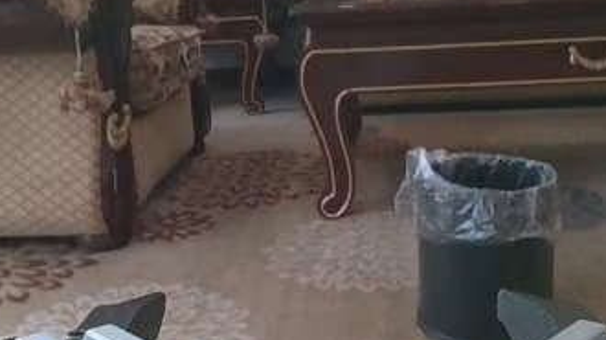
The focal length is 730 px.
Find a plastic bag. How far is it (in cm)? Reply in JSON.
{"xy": [463, 195], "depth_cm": 106.8}
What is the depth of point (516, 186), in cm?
125.1
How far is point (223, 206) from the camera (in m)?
1.886
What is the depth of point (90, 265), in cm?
155.9
